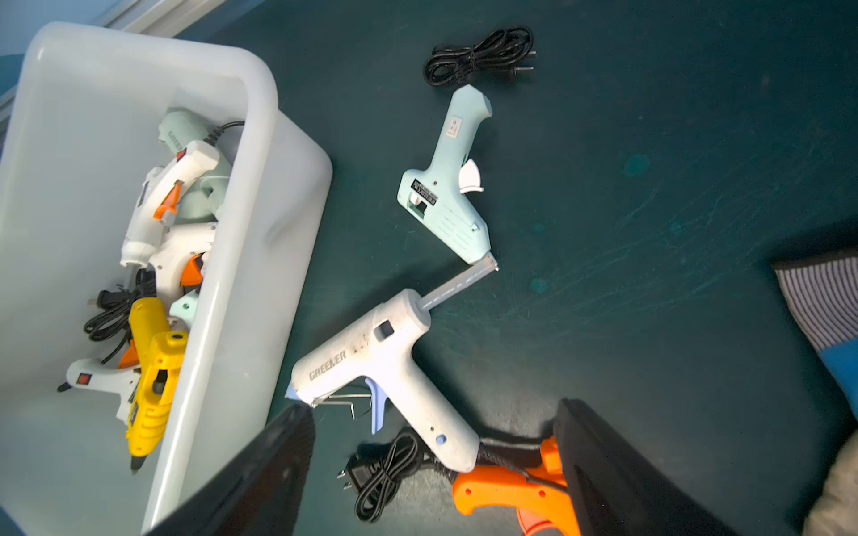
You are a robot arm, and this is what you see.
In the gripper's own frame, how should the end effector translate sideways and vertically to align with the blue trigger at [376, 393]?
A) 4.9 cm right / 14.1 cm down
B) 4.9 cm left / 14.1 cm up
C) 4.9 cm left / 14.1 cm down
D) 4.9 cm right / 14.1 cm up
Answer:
C)
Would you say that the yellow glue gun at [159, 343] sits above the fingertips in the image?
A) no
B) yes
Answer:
B)
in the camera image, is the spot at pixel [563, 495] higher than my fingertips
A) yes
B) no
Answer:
B)
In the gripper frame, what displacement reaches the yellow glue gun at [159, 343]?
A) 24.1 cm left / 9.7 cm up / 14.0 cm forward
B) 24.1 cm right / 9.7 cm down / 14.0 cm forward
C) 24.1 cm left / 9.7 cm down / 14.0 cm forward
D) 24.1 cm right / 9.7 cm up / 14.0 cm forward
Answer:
C)
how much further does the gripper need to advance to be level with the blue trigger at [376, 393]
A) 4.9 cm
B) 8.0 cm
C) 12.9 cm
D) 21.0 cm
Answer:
C)
